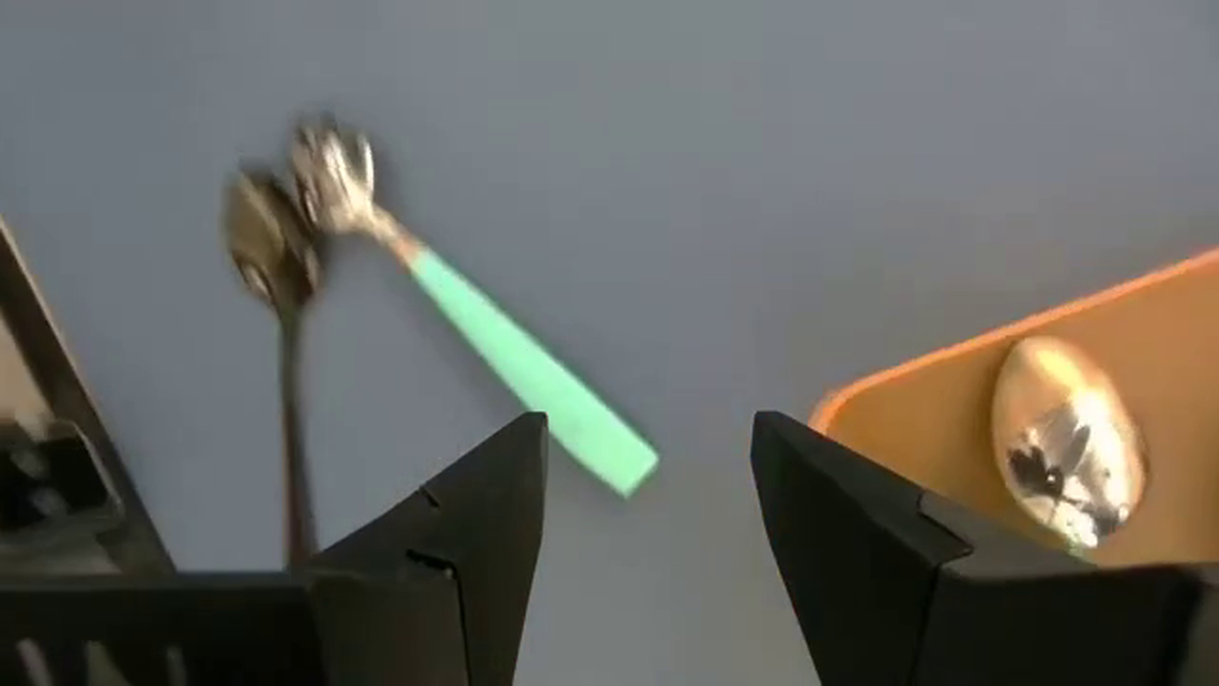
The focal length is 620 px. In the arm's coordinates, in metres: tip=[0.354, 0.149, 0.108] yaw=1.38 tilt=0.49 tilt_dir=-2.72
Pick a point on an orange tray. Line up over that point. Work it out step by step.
Orange tray: at (955, 382)
Going straight down, the gripper lands at: (730, 409)
Error right in the picture ≈ 0.069 m
Error up in the picture ≈ 0.009 m
Picture right, in the arm's axes = (cos(yaw), sin(yaw)) = (cos(1.38), sin(1.38)) = (0.190, 0.982)
Picture up, in the arm's axes = (-sin(yaw), cos(yaw)) = (-0.982, 0.190)
Move = error right × picture right + error up × picture up = 0.069 × (0.190, 0.982) + 0.009 × (-0.982, 0.190) = (0.004, 0.069) m
Target = tip + move = (0.354, 0.149) + (0.004, 0.069) = (0.358, 0.218) m
Length of the move = √(0.004² + 0.069²) = 0.069 m
Lined up before moving (within 0.02 m)? 0.069 ≥ 0.02, so no
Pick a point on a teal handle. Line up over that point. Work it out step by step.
Teal handle: at (524, 382)
Going straight down, the gripper lands at: (730, 409)
Error right in the picture ≈ -0.069 m
Error up in the picture ≈ 0.009 m
Picture right, in the arm's axes = (cos(yaw), sin(yaw)) = (cos(1.38), sin(1.38)) = (0.190, 0.982)
Picture up, in the arm's axes = (-sin(yaw), cos(yaw)) = (-0.982, 0.190)
Move = error right × picture right + error up × picture up = -0.069 × (0.190, 0.982) + 0.009 × (-0.982, 0.190) = (-0.022, -0.066) m
Target = tip + move = (0.354, 0.149) + (-0.022, -0.066) = (0.332, 0.083) m
Length of the move = √((-0.022)² + (-0.066)²) = 0.070 m
Lined up before moving (within 0.02 m)? 0.070 ≥ 0.02, so no
